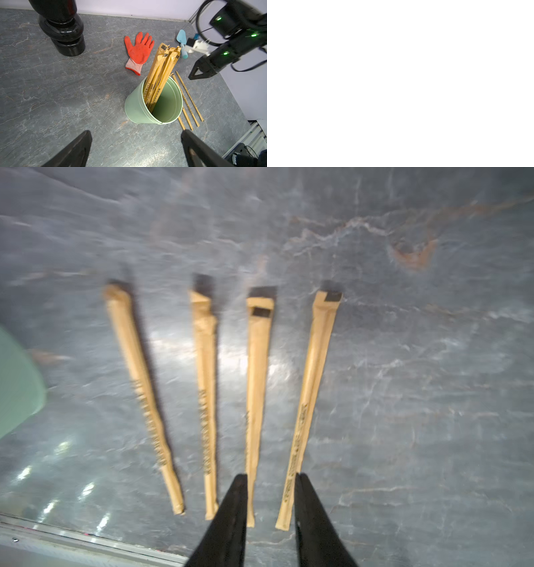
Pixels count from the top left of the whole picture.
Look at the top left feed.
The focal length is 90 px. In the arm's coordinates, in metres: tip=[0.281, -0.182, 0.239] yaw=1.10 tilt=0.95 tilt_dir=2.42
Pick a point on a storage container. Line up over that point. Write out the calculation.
Storage container: at (137, 107)
Spot straight below the gripper: (111, 131)
Offset right in the picture ≈ 0.039 m
Offset up in the picture ≈ 0.048 m
Picture right, in the arm's axes = (cos(yaw), sin(yaw)) = (cos(1.10), sin(1.10)) = (0.454, 0.891)
Picture up, in the arm's axes = (-sin(yaw), cos(yaw)) = (-0.891, 0.454)
Move = offset right × picture right + offset up × picture up = 0.039 × (0.454, 0.891) + 0.048 × (-0.891, 0.454) = (-0.025, 0.057) m
New position = tip + move = (0.281, -0.182) + (-0.025, 0.057) = (0.256, -0.125) m
Length of the move = √((-0.025)² + 0.057²) = 0.062 m
Lined up before moving (within 0.02 m)? 0.062 ≥ 0.02, so no
